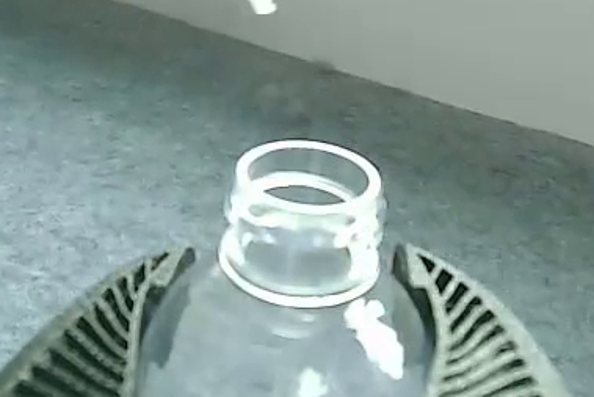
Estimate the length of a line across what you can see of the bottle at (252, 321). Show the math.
True size ≈ 4.1 cm
Endpoints: (149, 321), (422, 321)
Size in the image = 422 − 149 = 273 px
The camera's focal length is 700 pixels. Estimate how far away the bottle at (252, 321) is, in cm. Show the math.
Depth = focal length × true size ÷ size in the image = 700 × 4.1 ÷ 273 = 10.5 cm
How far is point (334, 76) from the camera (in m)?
0.526
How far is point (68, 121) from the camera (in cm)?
43.9
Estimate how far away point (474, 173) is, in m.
0.422
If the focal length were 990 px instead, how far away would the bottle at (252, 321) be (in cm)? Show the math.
Depth = focal length × true size ÷ size in the image = 990 × 4.1 ÷ 273 = 14.9 cm
